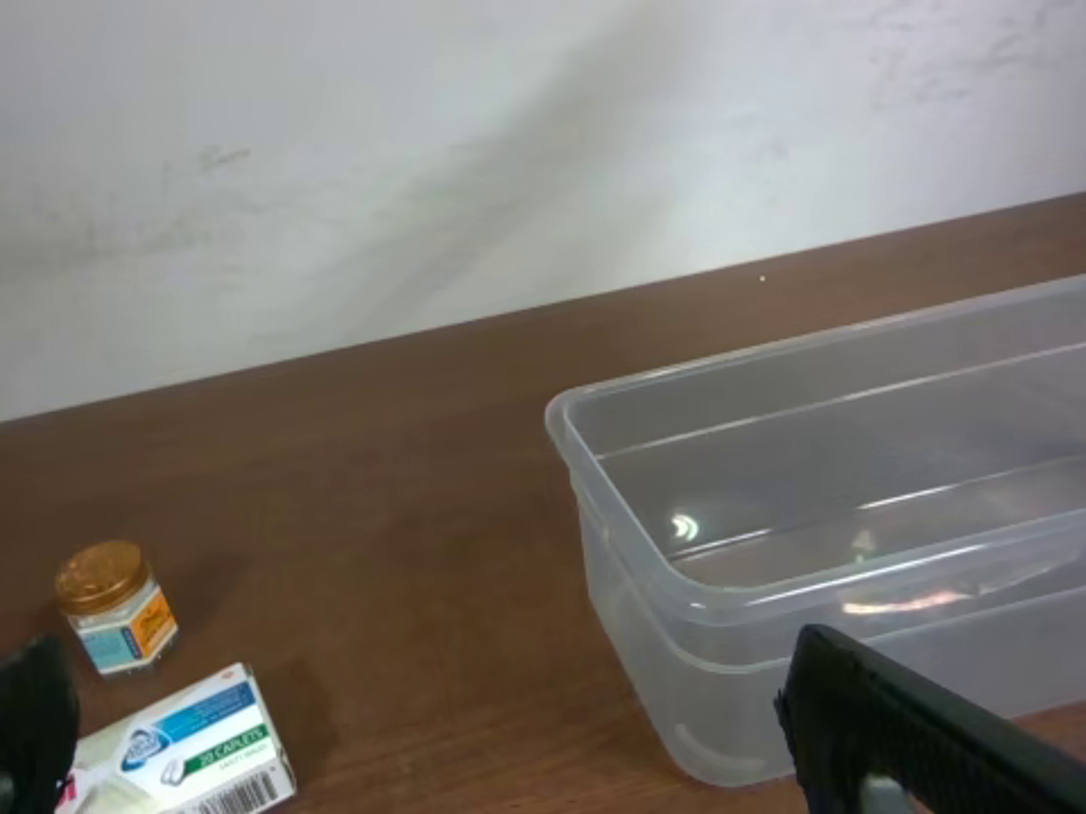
> What is the longest measurement of the jar @ (109, 595)?
5.8 centimetres
